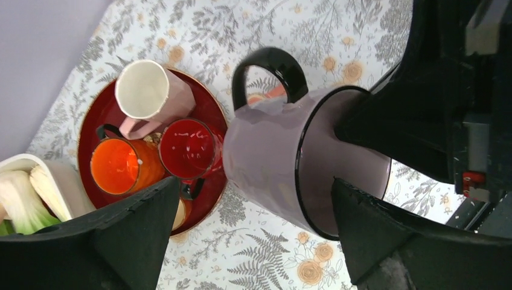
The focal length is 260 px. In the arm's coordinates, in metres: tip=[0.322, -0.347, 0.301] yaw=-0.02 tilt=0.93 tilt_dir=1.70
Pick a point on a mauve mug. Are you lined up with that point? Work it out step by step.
Mauve mug: at (285, 155)
Going straight down, the gripper lands at: (255, 179)
Offset right in the image ≈ 0.020 m
Offset up in the image ≈ 0.014 m
Image right, in the arm's axes = (cos(yaw), sin(yaw)) = (cos(-0.02), sin(-0.02)) = (1.000, -0.020)
Image up, in the arm's axes = (-sin(yaw), cos(yaw)) = (0.020, 1.000)
Move = offset right × image right + offset up × image up = 0.020 × (1.000, -0.020) + 0.014 × (0.020, 1.000) = (0.020, 0.014) m
New position = tip + move = (0.322, -0.347) + (0.020, 0.014) = (0.342, -0.333) m
Distance to move = √(0.020² + 0.014²) = 0.024 m
Lined up (within 0.02 m)? 0.024 ≥ 0.02, so no
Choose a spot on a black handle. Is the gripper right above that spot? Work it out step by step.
Black handle: at (271, 58)
Going straight down, the gripper lands at: (255, 179)
Offset right in the image ≈ 0.014 m
Offset up in the image ≈ 0.061 m
Image right, in the arm's axes = (cos(yaw), sin(yaw)) = (cos(-0.02), sin(-0.02)) = (1.000, -0.020)
Image up, in the arm's axes = (-sin(yaw), cos(yaw)) = (0.020, 1.000)
Move = offset right × image right + offset up × image up = 0.014 × (1.000, -0.020) + 0.061 × (0.020, 1.000) = (0.015, 0.061) m
New position = tip + move = (0.322, -0.347) + (0.015, 0.061) = (0.337, -0.286) m
Distance to move = √(0.015² + 0.061²) = 0.063 m
Lined up (within 0.02 m)? 0.063 ≥ 0.02, so no
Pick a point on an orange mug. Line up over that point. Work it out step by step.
Orange mug: at (127, 167)
Going straight down, the gripper lands at: (255, 179)
Offset right in the image ≈ -0.279 m
Offset up in the image ≈ -0.005 m (measured in the arm's xy plane; from this camera angle, the point appears above the landing spot)
Image right, in the arm's axes = (cos(yaw), sin(yaw)) = (cos(-0.02), sin(-0.02)) = (1.000, -0.020)
Image up, in the arm's axes = (-sin(yaw), cos(yaw)) = (0.020, 1.000)
Move = offset right × image right + offset up × image up = -0.279 × (1.000, -0.020) + (-0.005) × (0.020, 1.000) = (-0.279, 0.001) m
New position = tip + move = (0.322, -0.347) + (-0.279, 0.001) = (0.043, -0.346) m
Distance to move = √((-0.279)² + 0.001²) = 0.279 m
Lined up to begin with (within 0.02 m)? 0.279 ≥ 0.02, so no
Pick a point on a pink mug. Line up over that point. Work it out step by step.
Pink mug: at (155, 99)
Going straight down, the gripper lands at: (255, 179)
Offset right in the image ≈ -0.182 m
Offset up in the image ≈ 0.095 m
Image right, in the arm's axes = (cos(yaw), sin(yaw)) = (cos(-0.02), sin(-0.02)) = (1.000, -0.020)
Image up, in the arm's axes = (-sin(yaw), cos(yaw)) = (0.020, 1.000)
Move = offset right × image right + offset up × image up = -0.182 × (1.000, -0.020) + 0.095 × (0.020, 1.000) = (-0.180, 0.099) m
New position = tip + move = (0.322, -0.347) + (-0.180, 0.099) = (0.142, -0.248) m
Distance to move = √((-0.180)² + 0.099²) = 0.205 m
Lined up to begin with (within 0.02 m)? 0.205 ≥ 0.02, so no
